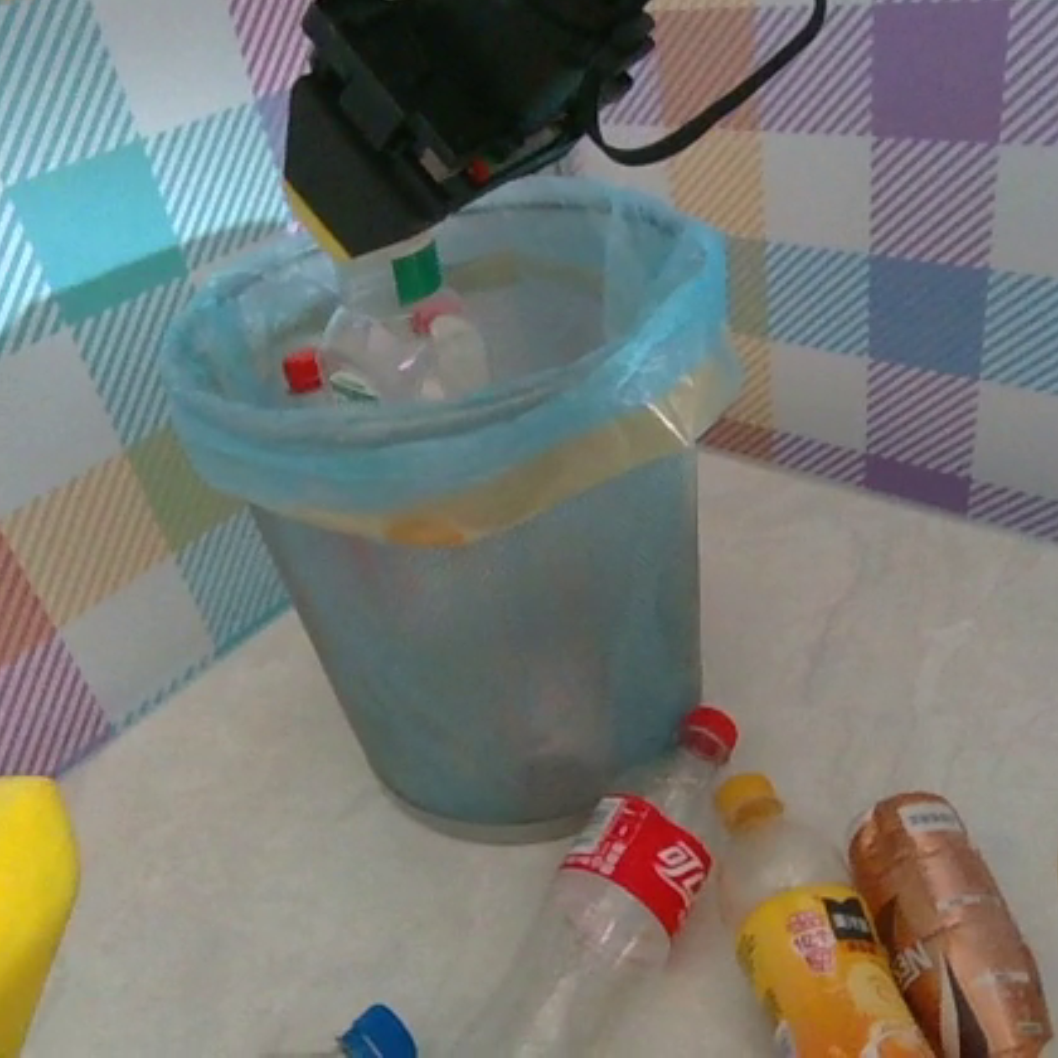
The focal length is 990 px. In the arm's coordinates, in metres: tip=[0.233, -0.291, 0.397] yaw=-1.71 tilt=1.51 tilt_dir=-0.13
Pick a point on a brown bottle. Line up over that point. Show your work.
Brown bottle: at (945, 923)
Spot straight below the gripper: below the picture
Gap right in the picture ≈ 0.117 m
Gap up in the picture ≈ 0.196 m
Picture right, in the arm's axes = (cos(yaw), sin(yaw)) = (cos(-1.71), sin(-1.71)) = (-0.139, -0.990)
Picture up, in the arm's axes = (-sin(yaw), cos(yaw)) = (0.990, -0.139)
Move = gap right × picture right + gap up × picture up = 0.117 × (-0.139, -0.990) + 0.196 × (0.990, -0.139) = (0.178, -0.143) m
New position = tip + move = (0.233, -0.291) + (0.178, -0.143) = (0.411, -0.434) m
Distance to move = √(0.178² + (-0.143)²) = 0.228 m
Already lined up (within 0.02 m)? 0.228 ≥ 0.02, so no
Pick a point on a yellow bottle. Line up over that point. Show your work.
Yellow bottle: at (827, 961)
Spot straight below the gripper: below the picture
Gap right in the picture ≈ 0.064 m
Gap up in the picture ≈ 0.183 m
Picture right, in the arm's axes = (cos(yaw), sin(yaw)) = (cos(-1.71), sin(-1.71)) = (-0.139, -0.990)
Picture up, in the arm's axes = (-sin(yaw), cos(yaw)) = (0.990, -0.139)
Move = gap right × picture right + gap up × picture up = 0.064 × (-0.139, -0.990) + 0.183 × (0.990, -0.139) = (0.172, -0.089) m
New position = tip + move = (0.233, -0.291) + (0.172, -0.089) = (0.405, -0.380) m
Distance to move = √(0.172² + (-0.089)²) = 0.194 m
Already lined up (within 0.02 m)? 0.194 ≥ 0.02, so no
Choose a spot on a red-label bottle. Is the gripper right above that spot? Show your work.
Red-label bottle: at (638, 870)
Spot straight below the gripper: below the picture
Gap right in the picture ≈ -0.010 m
Gap up in the picture ≈ 0.234 m
Picture right, in the arm's axes = (cos(yaw), sin(yaw)) = (cos(-1.71), sin(-1.71)) = (-0.139, -0.990)
Picture up, in the arm's axes = (-sin(yaw), cos(yaw)) = (0.990, -0.139)
Move = gap right × picture right + gap up × picture up = -0.010 × (-0.139, -0.990) + 0.234 × (0.990, -0.139) = (0.233, -0.023) m
New position = tip + move = (0.233, -0.291) + (0.233, -0.023) = (0.466, -0.314) m
Distance to move = √(0.233² + (-0.023)²) = 0.234 m
Lined up (within 0.02 m)? 0.234 ≥ 0.02, so no
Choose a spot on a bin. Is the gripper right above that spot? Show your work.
Bin: at (500, 605)
Spot straight below the gripper: below the picture
Gap right in the picture ≈ -0.054 m
Gap up in the picture ≈ 0.284 m
Picture right, in the arm's axes = (cos(yaw), sin(yaw)) = (cos(-1.71), sin(-1.71)) = (-0.139, -0.990)
Picture up, in the arm's axes = (-sin(yaw), cos(yaw)) = (0.990, -0.139)
Move = gap right × picture right + gap up × picture up = -0.054 × (-0.139, -0.990) + 0.284 × (0.990, -0.139) = (0.289, 0.014) m
New position = tip + move = (0.233, -0.291) + (0.289, 0.014) = (0.522, -0.277) m
Distance to move = √(0.289² + 0.014²) = 0.289 m
Lined up (within 0.02 m)? 0.289 ≥ 0.02, so no
